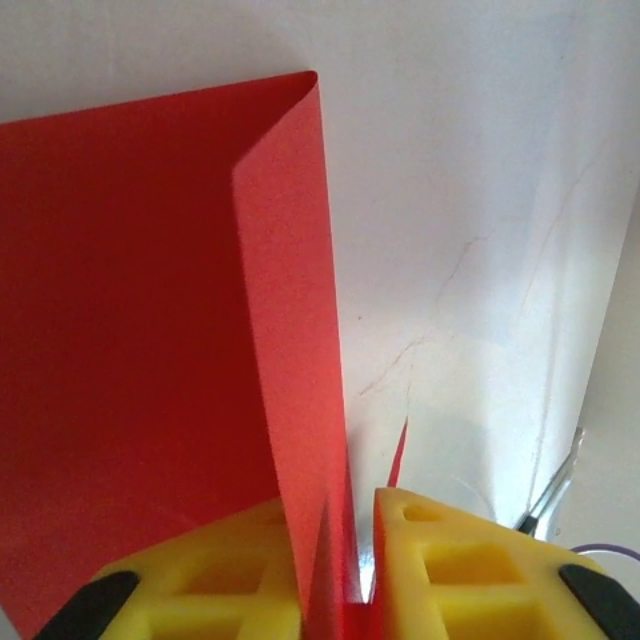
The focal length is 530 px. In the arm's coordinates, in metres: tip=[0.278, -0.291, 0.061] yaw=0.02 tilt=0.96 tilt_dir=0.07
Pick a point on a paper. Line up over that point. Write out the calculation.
Paper: at (127, 372)
Where the gripper would land: (201, 440)
Gap right in the picture ≈ -0.012 m
Gap up in the picture ≈ 0.022 m
Picture right, in the arm's axes = (cos(yaw), sin(yaw)) = (cos(0.02), sin(0.02)) = (1.000, 0.020)
Picture up, in the arm's axes = (-sin(yaw), cos(yaw)) = (-0.020, 1.000)
Move = gap right * picture right + gap up * picture up = -0.012 * (1.000, 0.020) + 0.022 * (-0.020, 1.000) = (-0.012, 0.022) m
New position = tip + move = (0.278, -0.291) + (-0.012, 0.022) = (0.266, -0.269) m
Length of the move = sqrt((-0.012)^2 + 0.022^2) = 0.025 m
Lined up already (within 0.02 m)? 0.025 >= 0.02, so no
